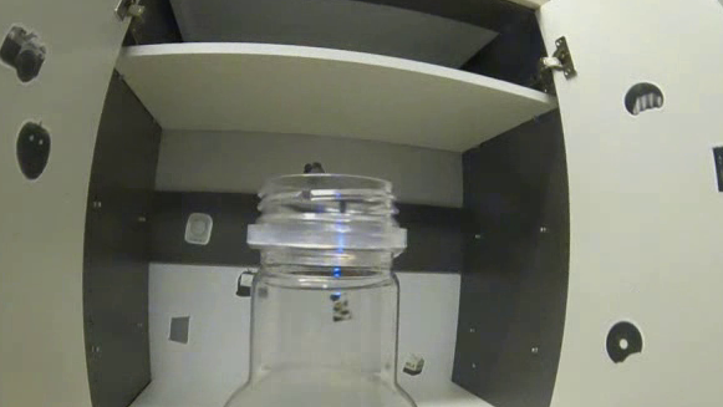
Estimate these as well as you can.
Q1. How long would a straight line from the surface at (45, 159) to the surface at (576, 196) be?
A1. 46.3 cm

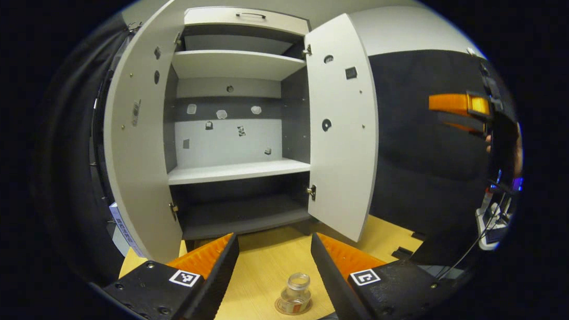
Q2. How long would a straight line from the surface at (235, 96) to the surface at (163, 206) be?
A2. 58.9 cm

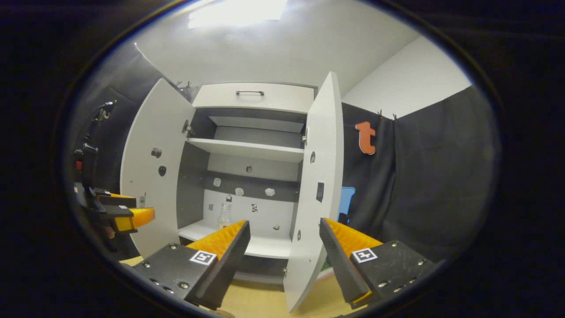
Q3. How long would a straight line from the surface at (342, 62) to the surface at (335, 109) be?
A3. 240.3 cm

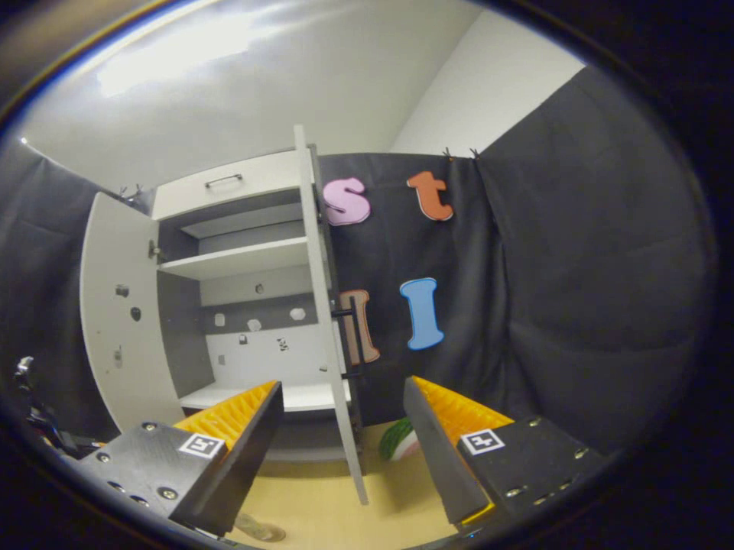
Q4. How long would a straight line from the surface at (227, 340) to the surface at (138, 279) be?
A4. 42.1 cm

